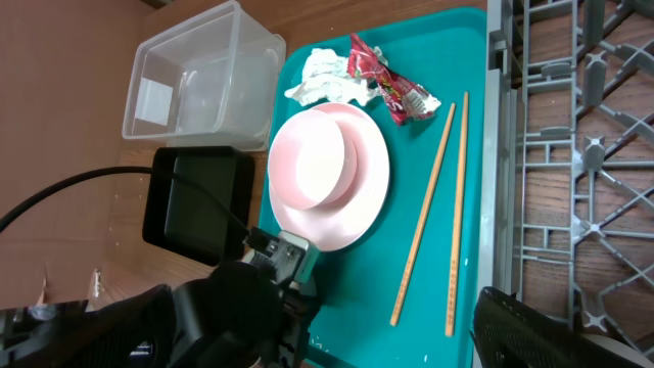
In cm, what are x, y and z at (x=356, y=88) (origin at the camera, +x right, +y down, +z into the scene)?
(3.9, -11.4, 40.3)

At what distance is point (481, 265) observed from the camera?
0.218 m

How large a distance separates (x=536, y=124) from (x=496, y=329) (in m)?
0.273

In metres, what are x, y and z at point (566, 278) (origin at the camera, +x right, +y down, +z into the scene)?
(0.196, 0.077, 0.265)

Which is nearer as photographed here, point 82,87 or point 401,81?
point 401,81

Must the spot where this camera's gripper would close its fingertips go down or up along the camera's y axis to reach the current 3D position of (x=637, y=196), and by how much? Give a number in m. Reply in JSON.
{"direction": "up", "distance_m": 0.025}

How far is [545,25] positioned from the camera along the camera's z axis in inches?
11.91

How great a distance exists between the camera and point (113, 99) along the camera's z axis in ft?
2.858

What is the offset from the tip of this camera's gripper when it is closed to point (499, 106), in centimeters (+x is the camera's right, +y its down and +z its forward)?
(12.1, -8.7, 13.2)

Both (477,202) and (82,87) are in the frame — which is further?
(82,87)

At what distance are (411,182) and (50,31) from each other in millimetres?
903

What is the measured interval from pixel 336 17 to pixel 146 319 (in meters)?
0.472

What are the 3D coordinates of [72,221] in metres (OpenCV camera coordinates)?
(-0.630, 0.097, 0.821)

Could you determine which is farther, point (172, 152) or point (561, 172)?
point (172, 152)

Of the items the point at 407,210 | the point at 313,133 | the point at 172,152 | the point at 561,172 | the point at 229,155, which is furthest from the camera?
the point at 172,152

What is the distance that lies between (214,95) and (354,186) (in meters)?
0.374

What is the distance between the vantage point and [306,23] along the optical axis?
503mm

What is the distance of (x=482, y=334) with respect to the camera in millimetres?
91

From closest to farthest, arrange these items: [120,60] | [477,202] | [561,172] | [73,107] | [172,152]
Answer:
1. [561,172]
2. [477,202]
3. [172,152]
4. [73,107]
5. [120,60]

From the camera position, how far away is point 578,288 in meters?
0.251

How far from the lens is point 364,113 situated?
38.4cm

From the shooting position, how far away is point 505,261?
242 millimetres

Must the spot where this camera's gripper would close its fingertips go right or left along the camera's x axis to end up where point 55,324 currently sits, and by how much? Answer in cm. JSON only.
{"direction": "left", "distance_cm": 17.1}

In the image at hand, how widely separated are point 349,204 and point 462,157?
0.137 m

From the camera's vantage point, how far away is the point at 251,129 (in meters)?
0.475

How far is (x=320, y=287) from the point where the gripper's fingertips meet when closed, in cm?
33.6

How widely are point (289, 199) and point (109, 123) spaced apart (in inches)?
28.13
